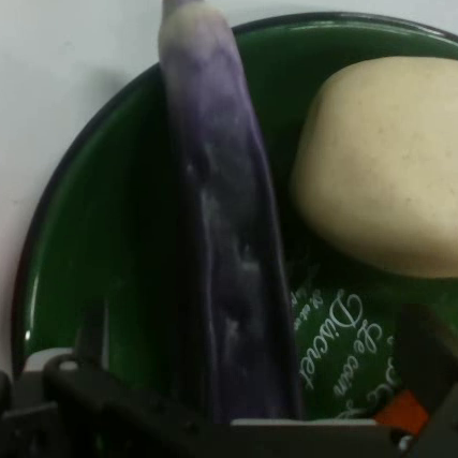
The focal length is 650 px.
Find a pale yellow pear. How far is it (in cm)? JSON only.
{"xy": [401, 168], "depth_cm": 19.3}
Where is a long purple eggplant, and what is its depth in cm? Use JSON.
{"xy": [224, 212], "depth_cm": 19.6}
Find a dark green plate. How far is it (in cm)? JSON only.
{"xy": [74, 266], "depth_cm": 22.1}
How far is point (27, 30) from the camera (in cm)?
27.4
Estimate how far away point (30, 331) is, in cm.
20.7
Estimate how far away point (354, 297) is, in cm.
24.0
